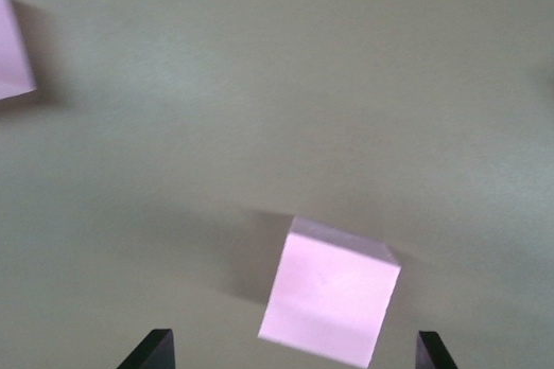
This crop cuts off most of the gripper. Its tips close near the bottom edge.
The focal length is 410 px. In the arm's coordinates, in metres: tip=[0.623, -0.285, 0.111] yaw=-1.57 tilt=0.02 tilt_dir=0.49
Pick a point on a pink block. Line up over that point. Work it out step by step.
Pink block: pixel (336, 276)
Spot straight below the gripper: (302, 307)
Offset right in the picture ≈ 0.019 m
Offset up in the picture ≈ 0.016 m
Picture right, in the arm's axes = (cos(yaw), sin(yaw)) = (cos(-1.57), sin(-1.57)) = (0.001, -1.000)
Picture up, in the arm's axes = (-sin(yaw), cos(yaw)) = (1.000, 0.001)
Move = offset right · picture right + offset up · picture up = 0.019 · (0.001, -1.000) + 0.016 · (1.000, 0.001) = (0.016, -0.019) m
Goal = tip + move = (0.623, -0.285) + (0.016, -0.019) = (0.639, -0.304) m
Distance to move = √(0.016² + (-0.019)²) = 0.025 m
Lined up before the move (within 0.02 m)? 0.025 ≥ 0.02, so no
